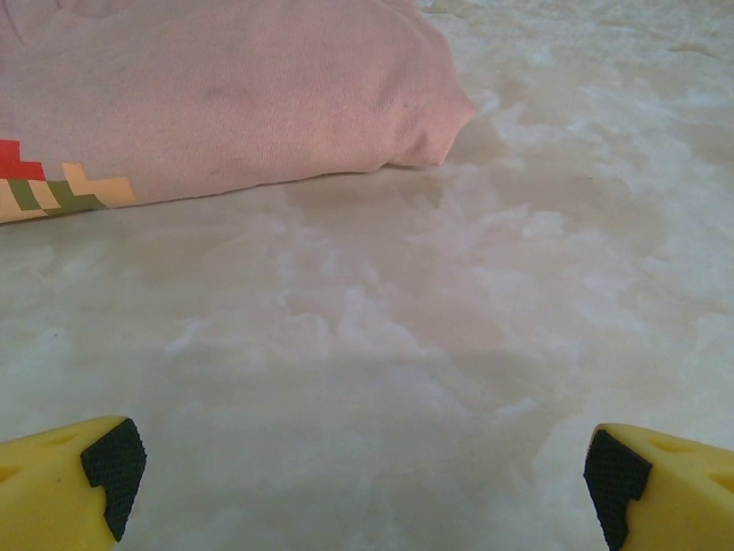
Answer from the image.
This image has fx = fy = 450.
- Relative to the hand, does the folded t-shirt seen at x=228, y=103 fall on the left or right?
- left
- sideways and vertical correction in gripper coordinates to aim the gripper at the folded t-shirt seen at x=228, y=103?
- left 5.1 centimetres / up 5.7 centimetres
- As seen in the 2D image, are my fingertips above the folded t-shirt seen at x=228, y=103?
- no
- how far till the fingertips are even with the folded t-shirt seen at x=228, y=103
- around 11.1 centimetres
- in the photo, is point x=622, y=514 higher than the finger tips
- no
